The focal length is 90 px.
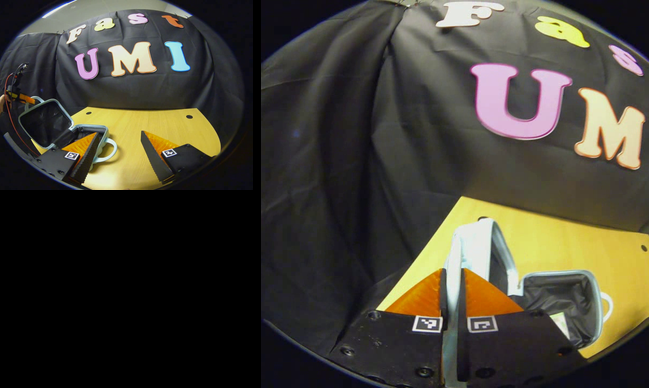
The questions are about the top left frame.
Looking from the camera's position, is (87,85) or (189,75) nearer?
(189,75)

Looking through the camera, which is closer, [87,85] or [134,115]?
[134,115]

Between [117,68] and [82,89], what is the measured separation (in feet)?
1.394

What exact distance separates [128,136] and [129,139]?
0.059 ft

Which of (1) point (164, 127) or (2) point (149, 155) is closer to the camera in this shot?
(2) point (149, 155)

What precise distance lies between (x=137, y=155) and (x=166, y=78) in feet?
2.048

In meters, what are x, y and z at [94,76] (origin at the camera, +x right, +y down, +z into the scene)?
(-0.282, -0.193, 0.698)

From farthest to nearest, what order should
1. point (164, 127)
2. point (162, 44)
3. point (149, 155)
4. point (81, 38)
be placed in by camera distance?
point (81, 38) → point (162, 44) → point (164, 127) → point (149, 155)

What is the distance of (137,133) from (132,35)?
2.838 feet

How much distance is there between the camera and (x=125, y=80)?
2.224 feet

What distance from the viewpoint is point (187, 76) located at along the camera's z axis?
1.886 feet

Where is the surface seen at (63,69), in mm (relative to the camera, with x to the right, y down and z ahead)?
(-716, -352, 737)

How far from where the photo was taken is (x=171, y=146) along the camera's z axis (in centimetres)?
8.6

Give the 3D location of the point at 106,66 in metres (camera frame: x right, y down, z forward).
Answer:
(-0.163, -0.274, 0.674)

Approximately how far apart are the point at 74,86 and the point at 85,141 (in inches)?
33.28

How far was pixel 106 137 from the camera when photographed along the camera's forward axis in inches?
13.44

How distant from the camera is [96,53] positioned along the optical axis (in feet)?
2.116

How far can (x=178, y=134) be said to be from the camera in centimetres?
36.6

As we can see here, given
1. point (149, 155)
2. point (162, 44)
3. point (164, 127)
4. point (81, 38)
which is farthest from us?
point (81, 38)

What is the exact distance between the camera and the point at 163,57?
1.920 feet

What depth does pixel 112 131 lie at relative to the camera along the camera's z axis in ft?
1.508

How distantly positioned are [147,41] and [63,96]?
110.8cm

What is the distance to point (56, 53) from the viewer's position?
0.704 meters
